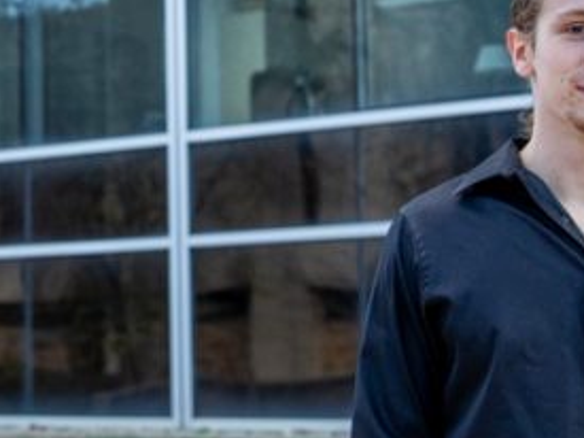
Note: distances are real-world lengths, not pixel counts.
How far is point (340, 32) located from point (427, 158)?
1708mm

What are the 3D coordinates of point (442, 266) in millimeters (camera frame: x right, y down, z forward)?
(233, 74, 2380)

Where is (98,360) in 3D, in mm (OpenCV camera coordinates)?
(-2176, 1591, 17003)

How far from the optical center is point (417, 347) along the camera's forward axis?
239 centimetres

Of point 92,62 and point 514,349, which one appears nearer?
point 514,349

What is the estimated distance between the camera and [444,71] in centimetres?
1539

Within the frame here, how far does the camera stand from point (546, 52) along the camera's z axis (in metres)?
2.47

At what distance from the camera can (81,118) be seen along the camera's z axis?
1721cm

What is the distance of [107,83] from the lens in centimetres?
1710

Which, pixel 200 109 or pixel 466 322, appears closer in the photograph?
pixel 466 322

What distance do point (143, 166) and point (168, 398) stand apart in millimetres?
2564

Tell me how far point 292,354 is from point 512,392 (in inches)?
536

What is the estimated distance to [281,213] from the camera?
52.5 feet

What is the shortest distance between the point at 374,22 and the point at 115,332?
14.6 feet

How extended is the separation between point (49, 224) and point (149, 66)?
2.15 metres

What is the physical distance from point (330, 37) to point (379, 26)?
1.83ft

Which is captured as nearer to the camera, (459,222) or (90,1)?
(459,222)

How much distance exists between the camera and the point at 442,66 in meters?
15.4

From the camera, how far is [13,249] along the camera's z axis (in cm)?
1743

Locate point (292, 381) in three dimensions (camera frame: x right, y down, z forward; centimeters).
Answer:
(0, 170, 1588)

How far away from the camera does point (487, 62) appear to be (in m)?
15.1
